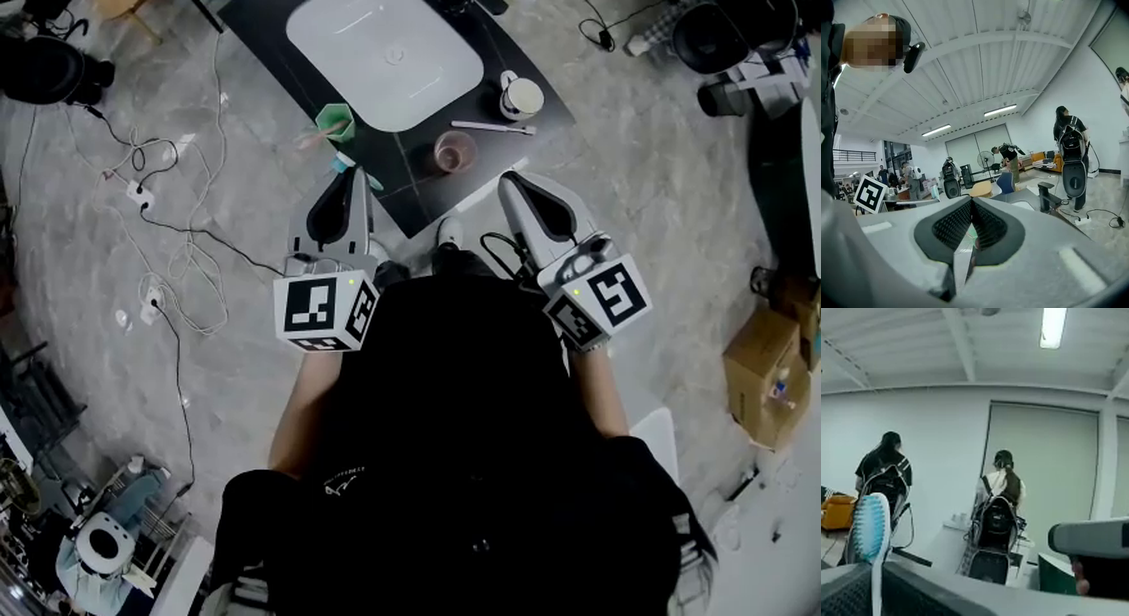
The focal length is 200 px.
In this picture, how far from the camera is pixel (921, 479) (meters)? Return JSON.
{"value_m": 2.99}
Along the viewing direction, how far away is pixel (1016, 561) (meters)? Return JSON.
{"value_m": 2.23}
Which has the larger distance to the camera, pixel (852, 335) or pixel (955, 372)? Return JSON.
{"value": "pixel (955, 372)"}
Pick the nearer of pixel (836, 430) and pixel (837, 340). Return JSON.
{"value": "pixel (837, 340)"}
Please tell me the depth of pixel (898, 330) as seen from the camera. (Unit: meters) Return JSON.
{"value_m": 2.08}
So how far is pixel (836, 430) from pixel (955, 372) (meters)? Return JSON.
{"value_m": 2.51}
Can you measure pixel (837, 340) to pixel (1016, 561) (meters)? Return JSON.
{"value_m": 3.58}
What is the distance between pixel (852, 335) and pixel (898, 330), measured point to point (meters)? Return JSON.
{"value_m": 0.66}
